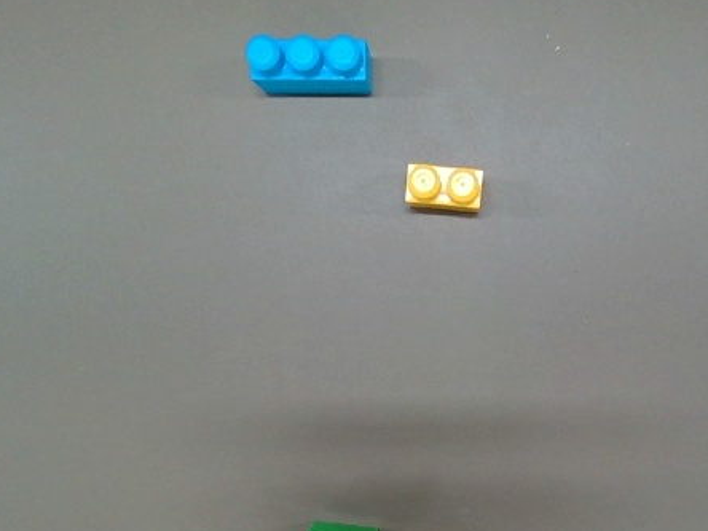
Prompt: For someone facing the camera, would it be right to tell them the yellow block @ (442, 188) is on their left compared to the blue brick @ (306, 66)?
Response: yes

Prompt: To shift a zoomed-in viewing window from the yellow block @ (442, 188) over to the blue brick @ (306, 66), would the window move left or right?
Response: left

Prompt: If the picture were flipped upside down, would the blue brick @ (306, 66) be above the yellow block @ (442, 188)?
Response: no

